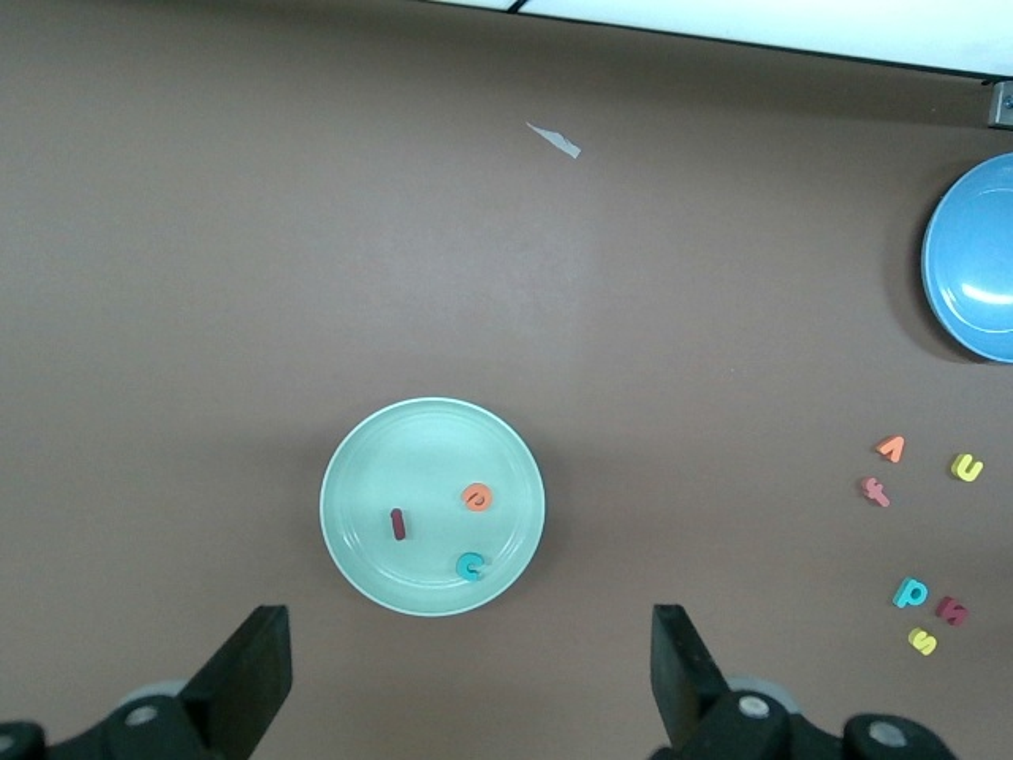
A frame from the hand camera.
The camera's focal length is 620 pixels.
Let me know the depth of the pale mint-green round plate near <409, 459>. 559 millimetres
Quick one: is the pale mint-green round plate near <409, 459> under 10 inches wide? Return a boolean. true
